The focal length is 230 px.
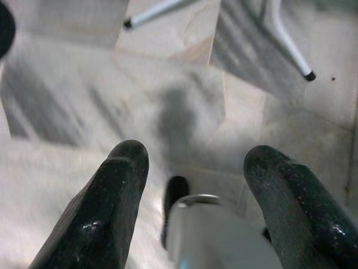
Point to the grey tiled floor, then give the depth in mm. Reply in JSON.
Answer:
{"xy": [67, 95], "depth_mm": 666}

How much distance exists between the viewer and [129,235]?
74 millimetres

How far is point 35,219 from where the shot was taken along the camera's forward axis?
2.007 feet

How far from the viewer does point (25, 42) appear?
0.683 m

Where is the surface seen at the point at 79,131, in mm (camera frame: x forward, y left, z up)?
(652, 291, 5)

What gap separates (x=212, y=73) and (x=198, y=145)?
0.226 metres

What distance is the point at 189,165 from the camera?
65.4 centimetres

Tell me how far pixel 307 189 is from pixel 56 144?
697 millimetres

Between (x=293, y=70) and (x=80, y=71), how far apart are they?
0.659m

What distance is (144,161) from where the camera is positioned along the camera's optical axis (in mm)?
97

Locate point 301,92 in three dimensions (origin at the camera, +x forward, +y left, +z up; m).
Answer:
(0.719, -0.377, 0.127)

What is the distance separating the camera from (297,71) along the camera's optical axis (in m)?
0.731

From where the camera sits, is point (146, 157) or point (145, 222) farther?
point (145, 222)

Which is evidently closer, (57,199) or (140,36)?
(57,199)

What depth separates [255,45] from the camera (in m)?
0.725

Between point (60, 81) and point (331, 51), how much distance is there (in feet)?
2.891

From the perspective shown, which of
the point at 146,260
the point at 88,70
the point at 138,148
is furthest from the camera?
the point at 88,70

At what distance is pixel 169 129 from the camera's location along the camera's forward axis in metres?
0.666
